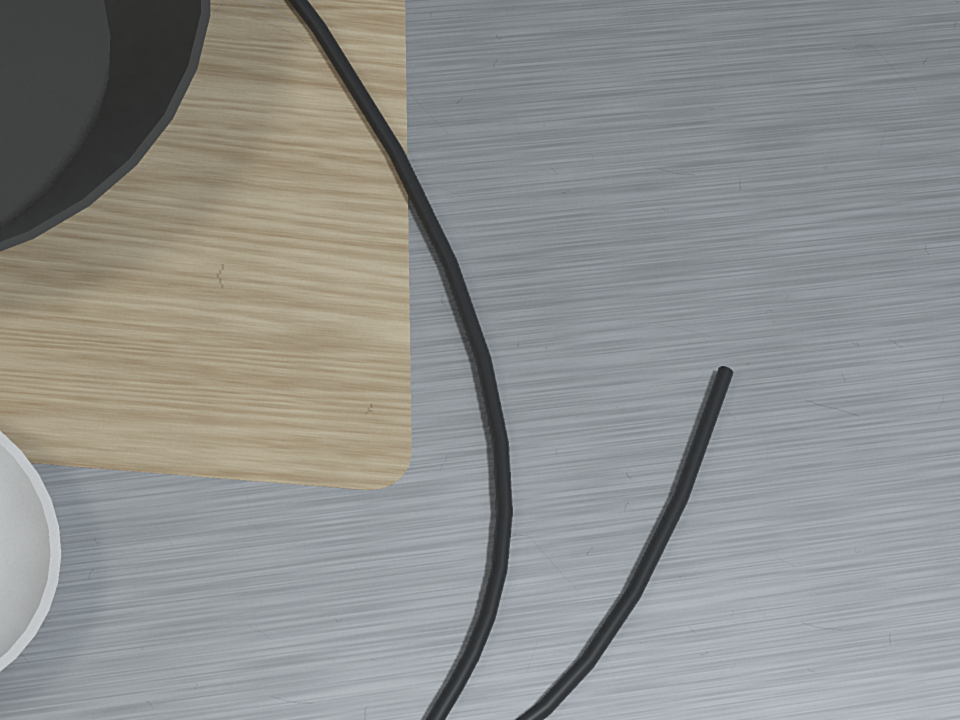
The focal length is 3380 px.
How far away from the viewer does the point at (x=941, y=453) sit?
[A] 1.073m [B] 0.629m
A
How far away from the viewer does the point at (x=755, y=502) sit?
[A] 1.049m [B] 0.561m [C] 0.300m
A
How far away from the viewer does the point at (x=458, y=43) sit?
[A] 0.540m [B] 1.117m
B
